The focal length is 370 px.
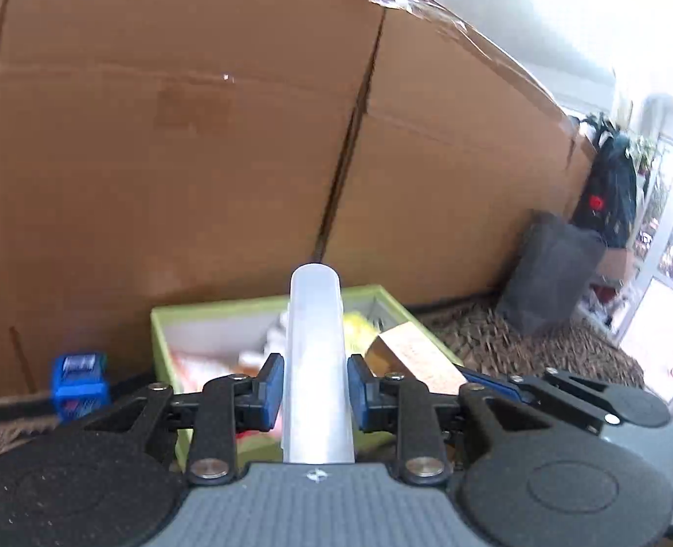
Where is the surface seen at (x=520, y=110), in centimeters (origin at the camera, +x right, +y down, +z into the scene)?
(32.0, -27.7, 52.1)

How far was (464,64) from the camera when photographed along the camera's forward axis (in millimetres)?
397

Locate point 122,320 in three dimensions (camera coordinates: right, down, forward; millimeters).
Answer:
(-202, 44, 299)

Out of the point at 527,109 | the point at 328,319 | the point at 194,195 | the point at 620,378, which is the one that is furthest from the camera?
the point at 620,378

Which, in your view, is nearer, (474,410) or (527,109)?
(474,410)

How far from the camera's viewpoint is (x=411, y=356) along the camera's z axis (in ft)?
0.637

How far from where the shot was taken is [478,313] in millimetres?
698

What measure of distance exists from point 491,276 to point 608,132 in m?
0.839

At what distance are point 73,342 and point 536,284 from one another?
775 millimetres

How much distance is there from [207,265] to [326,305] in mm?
203

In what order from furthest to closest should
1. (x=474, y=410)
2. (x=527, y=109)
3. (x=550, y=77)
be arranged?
(x=550, y=77) > (x=527, y=109) > (x=474, y=410)

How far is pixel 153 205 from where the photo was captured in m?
0.272

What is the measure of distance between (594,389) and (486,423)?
14.8 centimetres

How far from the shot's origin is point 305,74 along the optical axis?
29.4 centimetres

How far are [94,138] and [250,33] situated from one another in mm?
149

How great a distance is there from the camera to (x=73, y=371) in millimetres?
254

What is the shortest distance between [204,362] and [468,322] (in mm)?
480

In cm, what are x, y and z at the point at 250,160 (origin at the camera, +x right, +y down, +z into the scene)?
(-7.6, -10.1, 30.9)

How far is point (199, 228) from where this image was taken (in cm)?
31.1

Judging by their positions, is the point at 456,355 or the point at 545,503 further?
the point at 456,355

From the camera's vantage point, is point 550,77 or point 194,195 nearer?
point 194,195

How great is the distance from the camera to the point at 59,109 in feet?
0.599

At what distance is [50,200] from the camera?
0.210 metres
